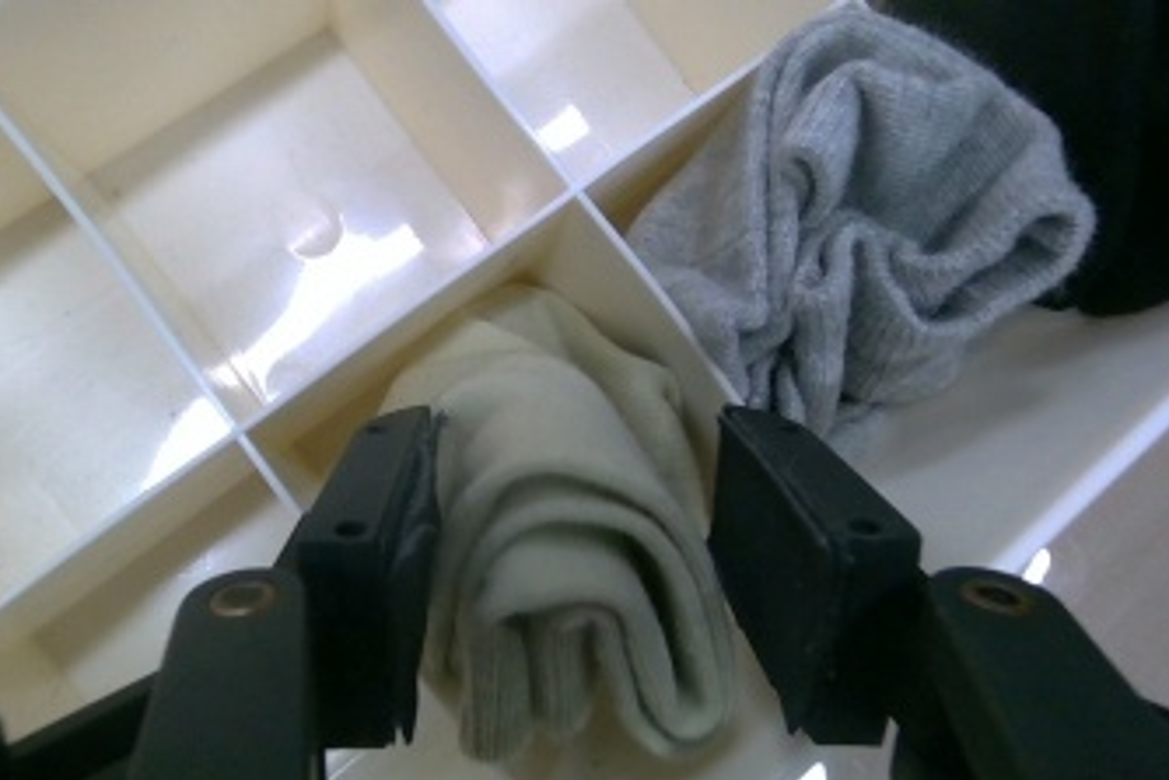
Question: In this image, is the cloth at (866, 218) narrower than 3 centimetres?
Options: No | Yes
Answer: No

